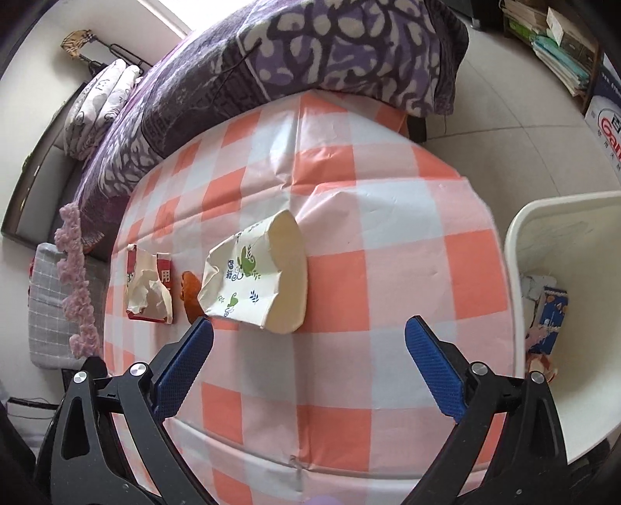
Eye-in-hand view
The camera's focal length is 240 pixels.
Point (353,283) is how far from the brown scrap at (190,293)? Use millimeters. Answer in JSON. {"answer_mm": 150}
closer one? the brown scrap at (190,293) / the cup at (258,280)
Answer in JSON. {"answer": "cup"}
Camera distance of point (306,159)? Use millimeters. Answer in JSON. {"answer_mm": 212}
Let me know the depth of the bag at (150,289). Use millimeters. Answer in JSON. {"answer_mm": 214}
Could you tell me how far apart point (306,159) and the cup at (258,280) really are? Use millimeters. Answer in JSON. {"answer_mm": 123}
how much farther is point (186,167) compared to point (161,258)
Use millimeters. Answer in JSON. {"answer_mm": 87}
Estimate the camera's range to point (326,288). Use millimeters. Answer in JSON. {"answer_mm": 169}
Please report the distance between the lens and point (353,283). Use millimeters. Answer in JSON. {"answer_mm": 162}
